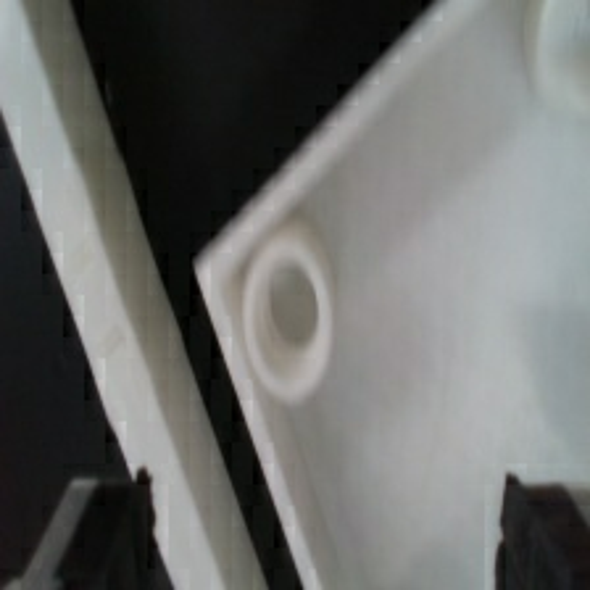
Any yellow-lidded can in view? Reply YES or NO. NO
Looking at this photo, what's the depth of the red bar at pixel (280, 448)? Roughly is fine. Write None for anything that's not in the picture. None
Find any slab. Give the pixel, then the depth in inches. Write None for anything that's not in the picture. (435, 238), 6 inches
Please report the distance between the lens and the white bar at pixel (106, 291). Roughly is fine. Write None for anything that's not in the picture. 6 inches
